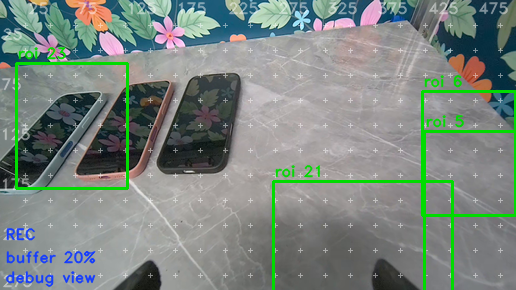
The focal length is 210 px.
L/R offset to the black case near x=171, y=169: 9 cm left
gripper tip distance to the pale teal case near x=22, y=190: 27 cm
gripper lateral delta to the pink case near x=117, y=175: 14 cm left
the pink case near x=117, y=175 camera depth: 21 cm
